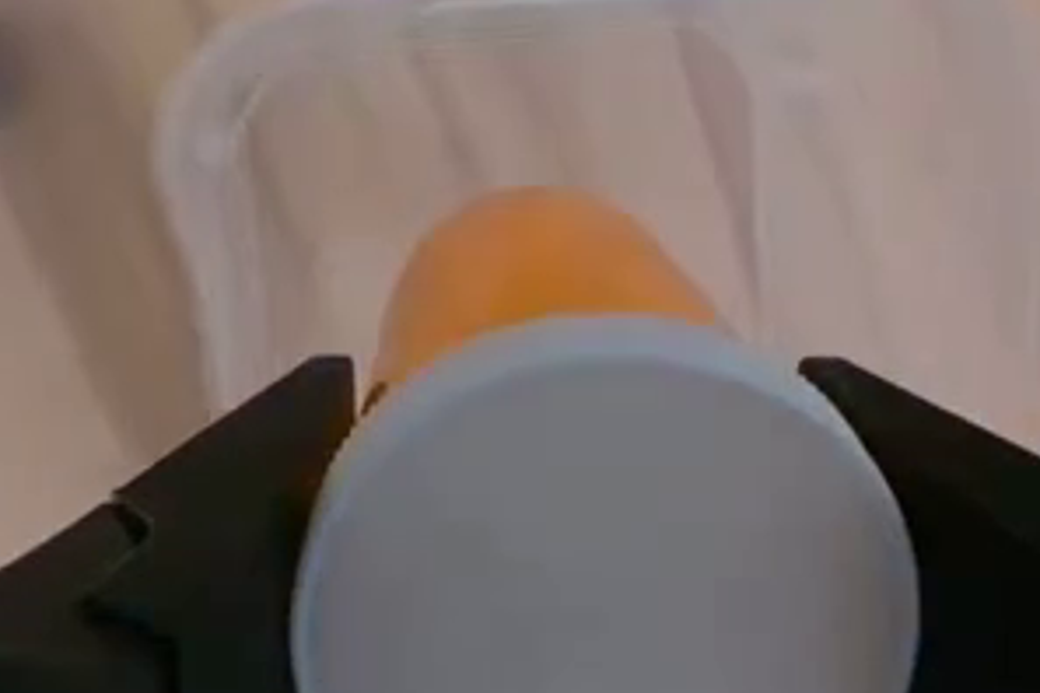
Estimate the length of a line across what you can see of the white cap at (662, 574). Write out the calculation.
Real span ≈ 4.0 cm
Edges: (302, 574), (912, 574)
Span in pixels = 912 − 302 = 610 px
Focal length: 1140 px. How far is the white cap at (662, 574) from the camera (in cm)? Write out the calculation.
Distance from the camera = focal length × real span / span in pixels = 1140 × 4.0 / 610 = 7.5 cm
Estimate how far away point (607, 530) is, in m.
0.072
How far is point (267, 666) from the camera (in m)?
0.076
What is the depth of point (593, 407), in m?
0.070
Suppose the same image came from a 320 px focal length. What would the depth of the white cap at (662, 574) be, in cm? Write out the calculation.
Distance from the camera = focal length × real span / span in pixels = 320 × 4.0 / 610 = 2.1 cm
